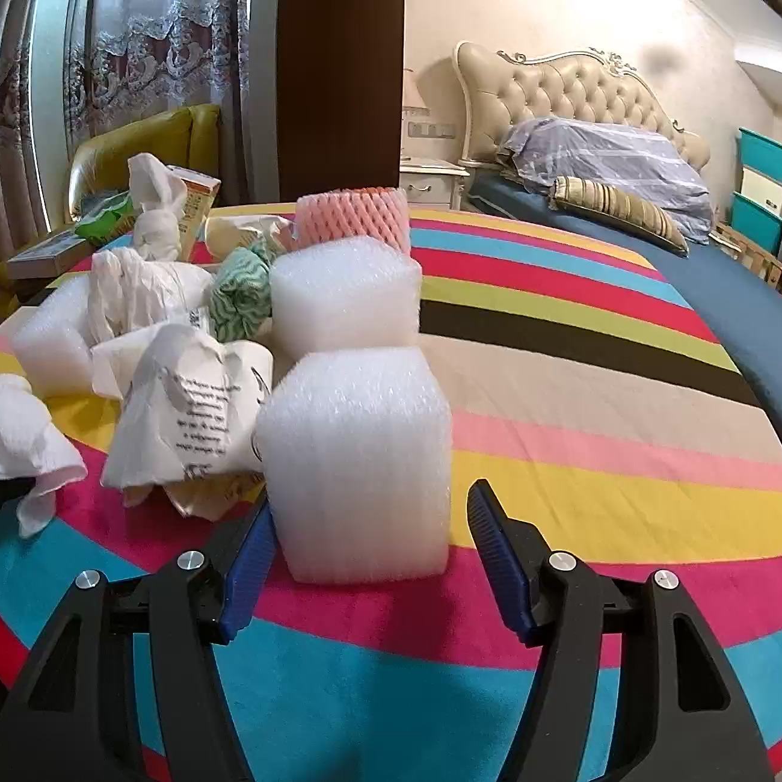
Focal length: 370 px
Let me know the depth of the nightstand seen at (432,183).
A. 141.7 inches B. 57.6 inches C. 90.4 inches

B. 57.6 inches

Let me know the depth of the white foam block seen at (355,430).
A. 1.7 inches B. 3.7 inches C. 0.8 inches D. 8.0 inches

B. 3.7 inches

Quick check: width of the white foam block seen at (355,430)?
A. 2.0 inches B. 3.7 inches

A. 2.0 inches

